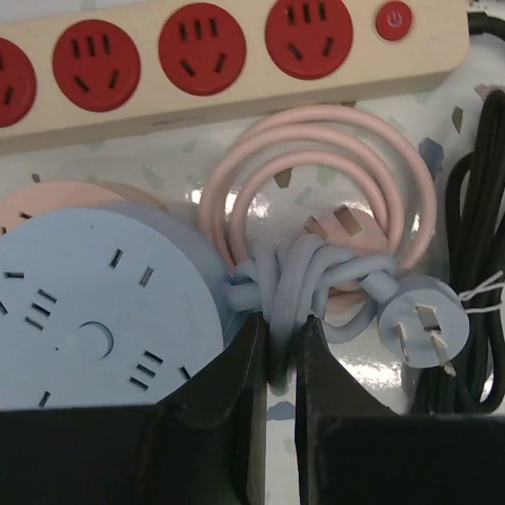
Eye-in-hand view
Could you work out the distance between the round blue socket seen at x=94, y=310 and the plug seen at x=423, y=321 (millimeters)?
125 mm
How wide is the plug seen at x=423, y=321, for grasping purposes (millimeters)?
38 mm
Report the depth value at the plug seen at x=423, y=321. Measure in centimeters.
16.6 cm
